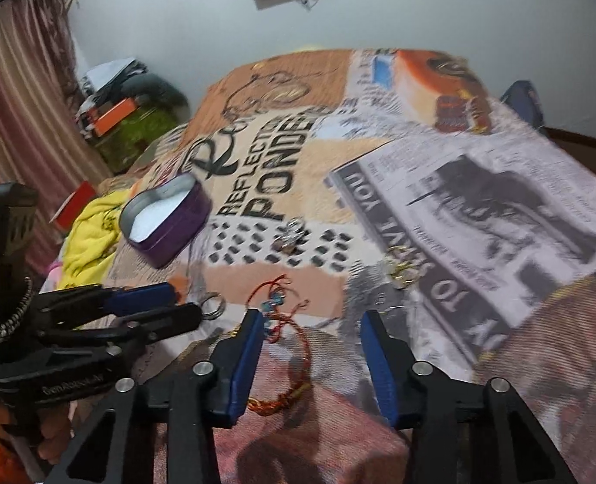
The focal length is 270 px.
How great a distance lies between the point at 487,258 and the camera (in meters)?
0.132

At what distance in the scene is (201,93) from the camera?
1497 millimetres

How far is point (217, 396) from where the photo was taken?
2.66 inches

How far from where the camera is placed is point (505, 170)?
181mm

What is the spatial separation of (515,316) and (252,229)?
0.206 m

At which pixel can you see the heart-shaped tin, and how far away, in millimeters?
(165, 220), 215 millimeters

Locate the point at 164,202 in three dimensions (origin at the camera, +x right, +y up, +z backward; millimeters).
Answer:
(-145, 43, -264)

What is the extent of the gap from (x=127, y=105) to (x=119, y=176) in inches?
26.05

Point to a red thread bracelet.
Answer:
(306, 355)

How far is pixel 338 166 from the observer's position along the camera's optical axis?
248 mm

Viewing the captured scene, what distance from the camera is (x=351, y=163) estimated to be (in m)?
0.246

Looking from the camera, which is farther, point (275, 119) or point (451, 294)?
point (275, 119)

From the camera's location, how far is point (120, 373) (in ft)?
0.292

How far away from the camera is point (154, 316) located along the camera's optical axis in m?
0.135

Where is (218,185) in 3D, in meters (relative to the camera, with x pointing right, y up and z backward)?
(-0.090, 0.065, -0.294)

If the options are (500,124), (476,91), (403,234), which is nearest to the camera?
(403,234)

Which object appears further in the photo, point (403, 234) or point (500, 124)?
point (500, 124)

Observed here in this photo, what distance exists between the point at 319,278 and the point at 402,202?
9.8cm

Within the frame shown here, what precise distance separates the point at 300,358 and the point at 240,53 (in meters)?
1.642

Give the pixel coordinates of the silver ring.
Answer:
(213, 305)
